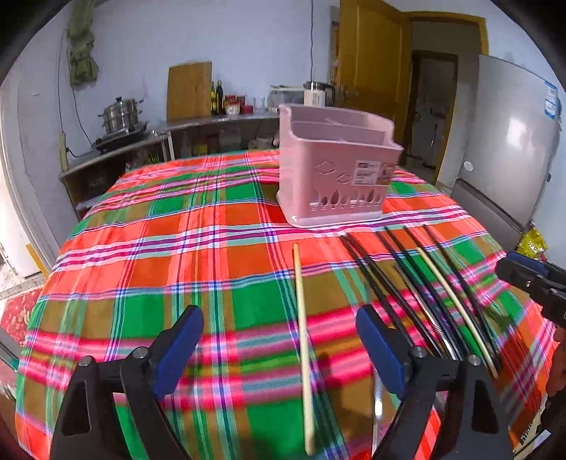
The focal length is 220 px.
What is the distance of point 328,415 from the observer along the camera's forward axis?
110 mm

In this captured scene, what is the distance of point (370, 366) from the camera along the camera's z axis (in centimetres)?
13.7

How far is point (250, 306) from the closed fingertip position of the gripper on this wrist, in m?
0.055

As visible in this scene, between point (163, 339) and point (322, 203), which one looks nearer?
point (163, 339)

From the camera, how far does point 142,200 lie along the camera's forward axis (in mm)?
306

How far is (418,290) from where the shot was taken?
0.623 feet

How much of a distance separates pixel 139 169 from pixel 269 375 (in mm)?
581

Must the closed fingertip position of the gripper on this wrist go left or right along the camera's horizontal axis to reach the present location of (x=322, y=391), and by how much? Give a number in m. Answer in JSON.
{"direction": "right", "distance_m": 0.029}

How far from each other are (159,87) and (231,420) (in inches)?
68.90

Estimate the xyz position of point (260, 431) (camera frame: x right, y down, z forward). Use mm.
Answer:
(-12, 115, 100)

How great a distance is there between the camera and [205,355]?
140 mm

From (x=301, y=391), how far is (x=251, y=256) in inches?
5.45

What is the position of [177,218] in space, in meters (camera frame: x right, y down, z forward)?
(-0.137, -0.038, 0.266)

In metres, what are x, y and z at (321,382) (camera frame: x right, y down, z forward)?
(0.029, 0.094, 0.129)

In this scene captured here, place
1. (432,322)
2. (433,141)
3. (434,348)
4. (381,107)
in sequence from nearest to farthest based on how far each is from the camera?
1. (434,348)
2. (432,322)
3. (381,107)
4. (433,141)

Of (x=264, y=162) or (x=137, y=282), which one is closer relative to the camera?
(x=137, y=282)

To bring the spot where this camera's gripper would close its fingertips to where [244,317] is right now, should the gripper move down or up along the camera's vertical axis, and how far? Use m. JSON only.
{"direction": "down", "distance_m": 0.022}

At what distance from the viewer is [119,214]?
27.6cm

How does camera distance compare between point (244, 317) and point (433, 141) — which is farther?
point (433, 141)

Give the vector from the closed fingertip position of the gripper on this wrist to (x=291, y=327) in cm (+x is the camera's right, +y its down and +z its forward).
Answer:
(0.9, 2.8, 3.4)

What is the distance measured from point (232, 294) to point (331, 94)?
1449 mm

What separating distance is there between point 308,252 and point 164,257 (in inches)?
6.15

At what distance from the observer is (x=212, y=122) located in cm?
101.0

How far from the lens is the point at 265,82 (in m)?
1.294

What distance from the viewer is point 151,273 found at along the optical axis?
19.5cm

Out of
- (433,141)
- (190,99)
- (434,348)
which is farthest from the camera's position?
(433,141)

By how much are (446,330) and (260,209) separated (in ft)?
0.862
